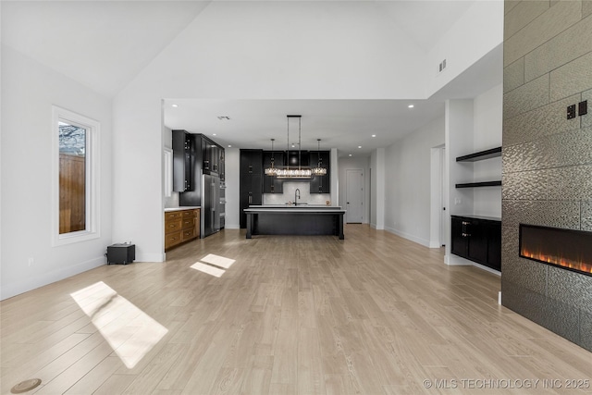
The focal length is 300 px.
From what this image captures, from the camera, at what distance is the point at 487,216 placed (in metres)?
4.78

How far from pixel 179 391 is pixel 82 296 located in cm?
241

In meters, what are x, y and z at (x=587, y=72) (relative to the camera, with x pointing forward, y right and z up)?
(2.23, 2.15, 0.92)

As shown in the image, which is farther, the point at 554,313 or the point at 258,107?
the point at 258,107

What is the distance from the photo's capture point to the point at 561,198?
2496 millimetres

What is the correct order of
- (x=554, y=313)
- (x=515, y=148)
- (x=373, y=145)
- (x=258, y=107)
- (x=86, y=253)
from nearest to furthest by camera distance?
(x=554, y=313), (x=515, y=148), (x=86, y=253), (x=258, y=107), (x=373, y=145)

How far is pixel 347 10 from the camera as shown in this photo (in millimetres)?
4938

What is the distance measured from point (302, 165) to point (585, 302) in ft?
29.7

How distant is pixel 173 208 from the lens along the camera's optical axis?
6.98 meters

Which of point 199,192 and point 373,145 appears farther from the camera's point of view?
point 373,145

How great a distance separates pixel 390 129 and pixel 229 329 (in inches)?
250

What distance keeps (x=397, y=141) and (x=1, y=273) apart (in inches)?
349

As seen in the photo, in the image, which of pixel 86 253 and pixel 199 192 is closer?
pixel 86 253

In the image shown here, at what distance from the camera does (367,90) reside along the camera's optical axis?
5.11 m

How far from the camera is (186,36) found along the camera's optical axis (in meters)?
5.07

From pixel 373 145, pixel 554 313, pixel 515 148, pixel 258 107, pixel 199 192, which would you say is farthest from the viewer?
pixel 373 145

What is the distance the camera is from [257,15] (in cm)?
498

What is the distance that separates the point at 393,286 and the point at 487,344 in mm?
1506

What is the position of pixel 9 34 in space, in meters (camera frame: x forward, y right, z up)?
(3.32, -3.14, 1.78)

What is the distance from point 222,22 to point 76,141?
2.96 m

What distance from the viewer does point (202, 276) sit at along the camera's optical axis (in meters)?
4.26

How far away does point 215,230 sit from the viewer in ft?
30.0

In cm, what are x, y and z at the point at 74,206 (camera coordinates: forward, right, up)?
(452, -330, -14)
